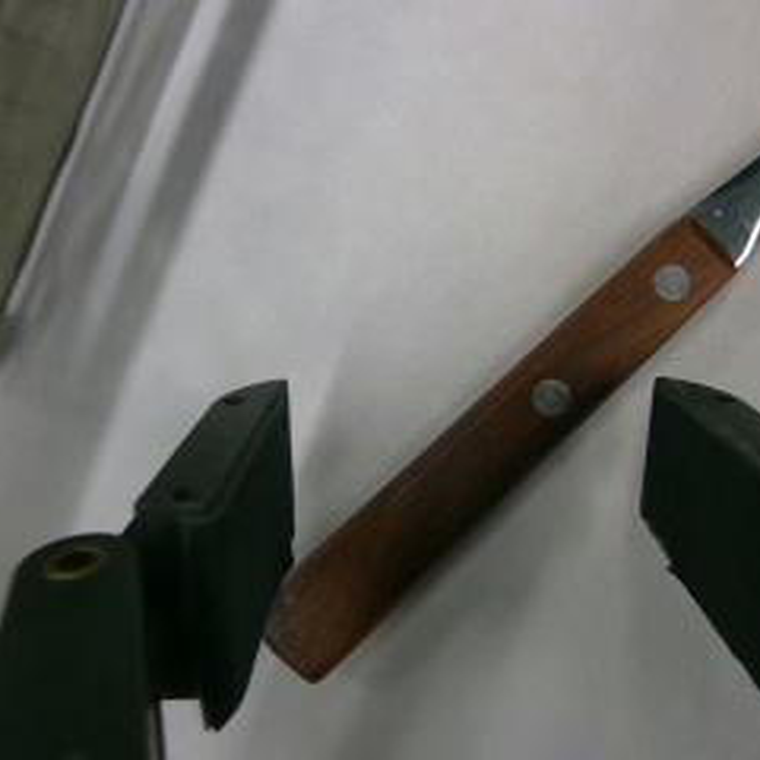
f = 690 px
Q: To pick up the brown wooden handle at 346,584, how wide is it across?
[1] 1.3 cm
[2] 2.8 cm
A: 1
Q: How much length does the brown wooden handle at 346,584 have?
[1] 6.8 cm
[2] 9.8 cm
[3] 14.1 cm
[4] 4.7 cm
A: 2
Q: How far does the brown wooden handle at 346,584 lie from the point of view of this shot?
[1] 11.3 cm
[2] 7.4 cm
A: 1
